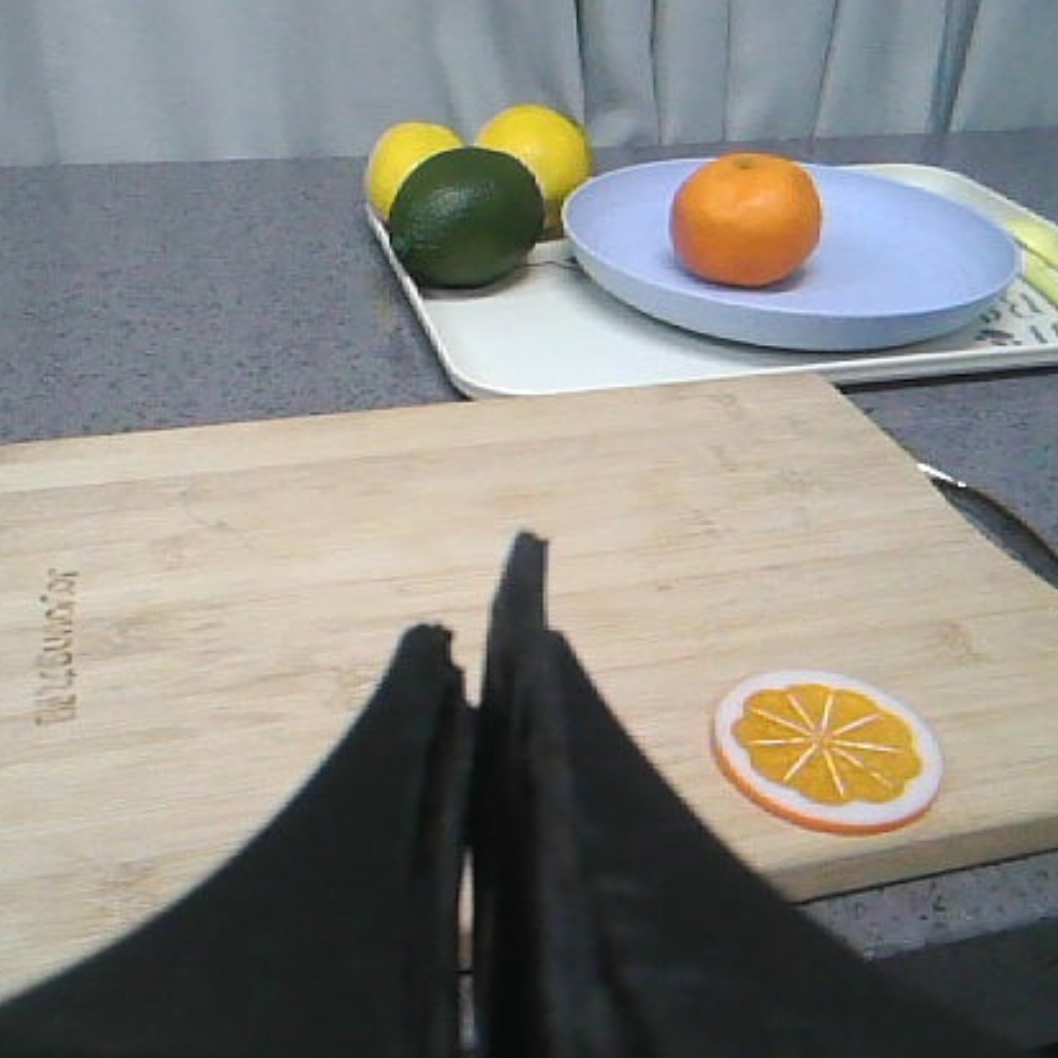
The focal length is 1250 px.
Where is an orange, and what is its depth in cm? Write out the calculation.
Location: (746, 213)
Edge pixels: (669, 220), (821, 220)
Size in pixels = 821 - 669 = 152 px
Physical size ~ 7.2 cm
Distance = focal length * physical size / size in pixels = 1250 * 7.2 / 152 = 59.2 cm
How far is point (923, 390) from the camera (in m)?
0.557
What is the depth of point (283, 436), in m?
0.466
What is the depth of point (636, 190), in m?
0.695
